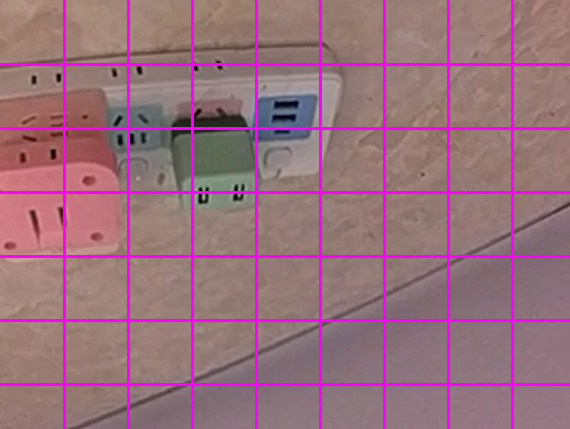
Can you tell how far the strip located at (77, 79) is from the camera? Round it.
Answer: Roughly 13 inches.
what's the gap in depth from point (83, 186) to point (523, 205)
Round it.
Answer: Roughly 11 inches.
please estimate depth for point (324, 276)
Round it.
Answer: Roughly 22 inches.
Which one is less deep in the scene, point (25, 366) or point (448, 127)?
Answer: Point (448, 127).
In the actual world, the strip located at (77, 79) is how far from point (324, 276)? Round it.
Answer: Roughly 12 inches.
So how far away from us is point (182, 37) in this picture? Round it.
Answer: Roughly 14 inches.
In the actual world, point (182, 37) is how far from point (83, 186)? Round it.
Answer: Roughly 5 inches.
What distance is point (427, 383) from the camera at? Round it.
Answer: Roughly 23 inches.
